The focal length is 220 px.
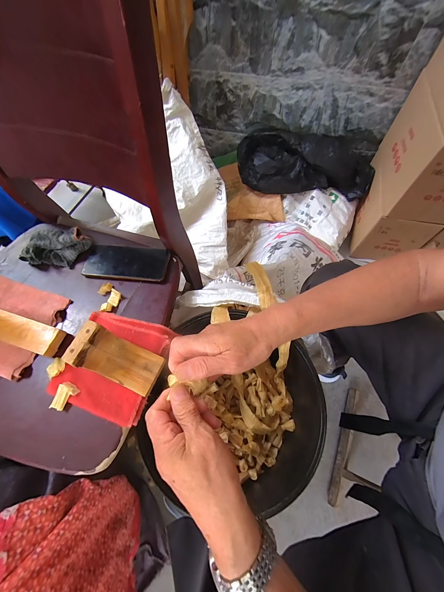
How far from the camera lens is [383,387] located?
384 mm

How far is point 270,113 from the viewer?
2.932 ft

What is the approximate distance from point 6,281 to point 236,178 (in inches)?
35.21

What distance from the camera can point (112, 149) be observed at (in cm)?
32.3

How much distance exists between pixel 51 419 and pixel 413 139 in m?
1.14

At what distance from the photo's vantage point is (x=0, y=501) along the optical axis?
356mm

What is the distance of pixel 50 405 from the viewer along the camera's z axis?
1.112 feet

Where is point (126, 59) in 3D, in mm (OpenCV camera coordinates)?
(-92, -228, 216)

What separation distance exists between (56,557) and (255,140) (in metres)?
1.22

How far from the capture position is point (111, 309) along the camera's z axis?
1.347 feet

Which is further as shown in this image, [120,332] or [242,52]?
[242,52]

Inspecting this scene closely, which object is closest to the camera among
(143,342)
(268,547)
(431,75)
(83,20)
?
(268,547)

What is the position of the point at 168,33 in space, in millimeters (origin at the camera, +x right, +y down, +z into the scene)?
(-152, -740, 631)

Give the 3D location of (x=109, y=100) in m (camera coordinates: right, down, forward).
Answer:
(-0.134, -0.233, 0.267)

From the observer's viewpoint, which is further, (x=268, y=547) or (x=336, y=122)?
(x=336, y=122)

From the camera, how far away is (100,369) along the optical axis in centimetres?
34.7

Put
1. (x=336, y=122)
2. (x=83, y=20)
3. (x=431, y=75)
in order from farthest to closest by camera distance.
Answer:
1. (x=336, y=122)
2. (x=431, y=75)
3. (x=83, y=20)

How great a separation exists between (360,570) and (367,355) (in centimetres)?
27.8

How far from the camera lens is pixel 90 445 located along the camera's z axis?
32.6 cm

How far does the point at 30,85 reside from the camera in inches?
11.62

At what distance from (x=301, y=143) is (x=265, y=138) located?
140 mm

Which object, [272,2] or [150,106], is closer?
[150,106]

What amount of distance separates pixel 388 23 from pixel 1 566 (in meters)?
1.49
